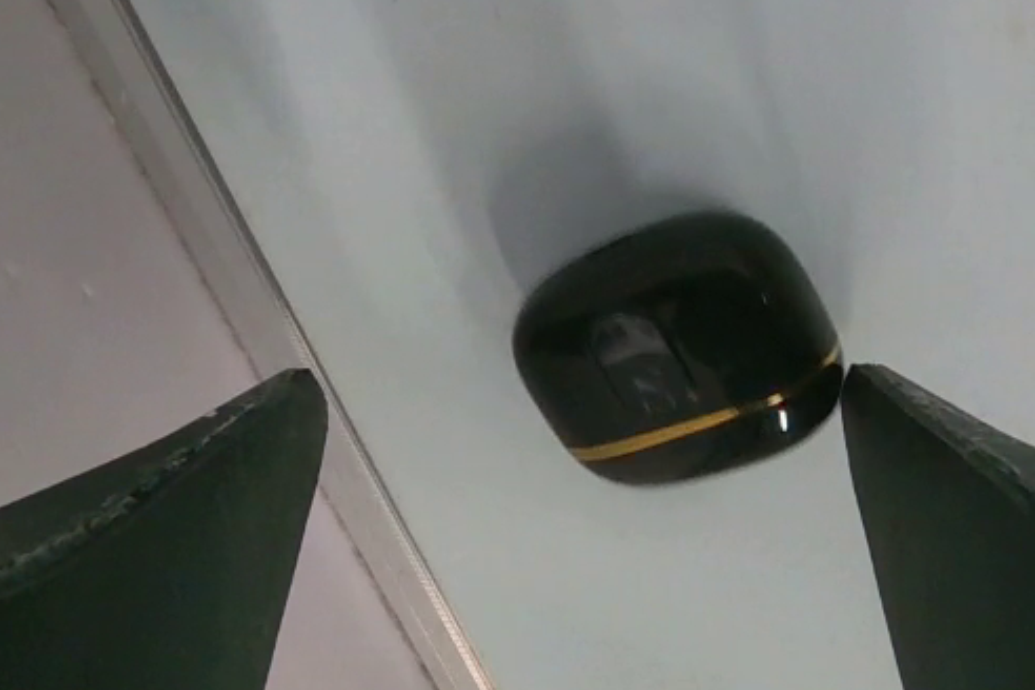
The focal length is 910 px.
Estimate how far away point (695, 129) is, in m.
0.15
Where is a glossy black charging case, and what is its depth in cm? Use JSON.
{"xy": [674, 341], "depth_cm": 14.8}
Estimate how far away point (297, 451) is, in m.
0.14
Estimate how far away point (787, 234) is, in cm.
15.3
